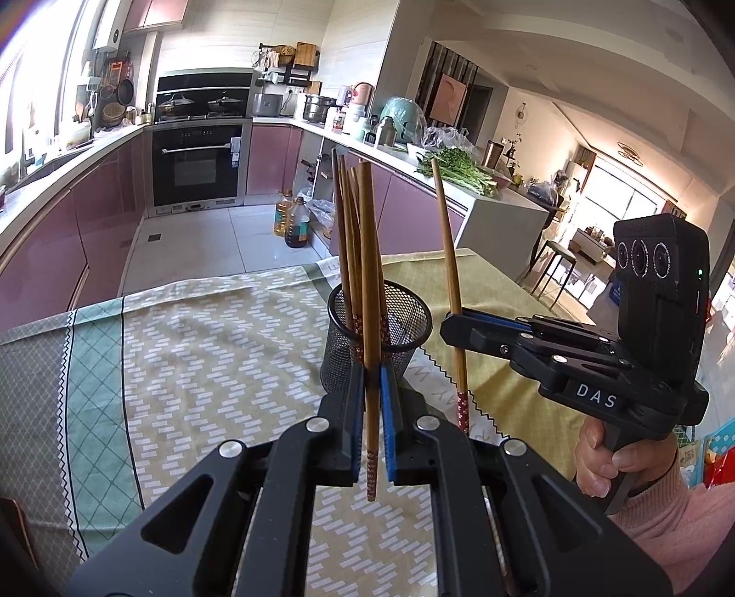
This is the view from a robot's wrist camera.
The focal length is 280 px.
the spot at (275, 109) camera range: 189 centimetres
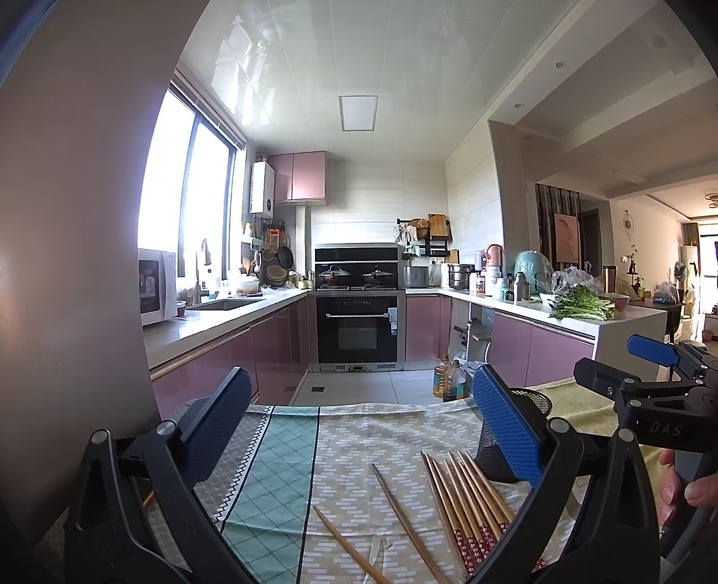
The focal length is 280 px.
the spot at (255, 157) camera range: 242 centimetres
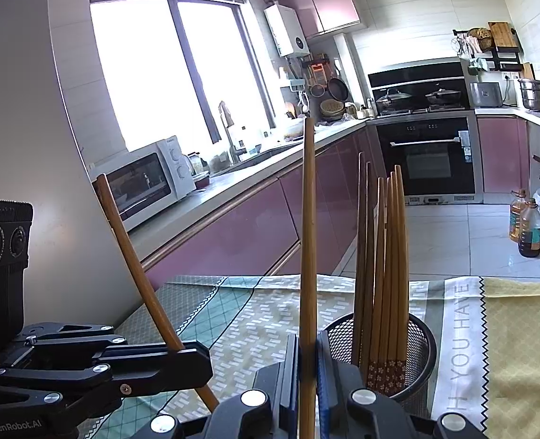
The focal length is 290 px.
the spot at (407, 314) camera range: 18 centimetres
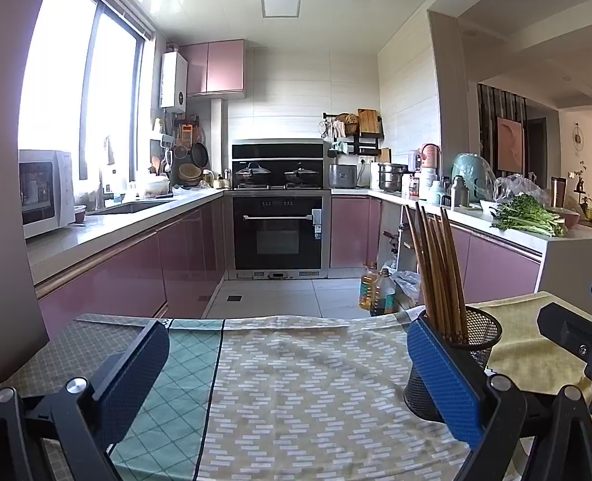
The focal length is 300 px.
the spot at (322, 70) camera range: 272 centimetres
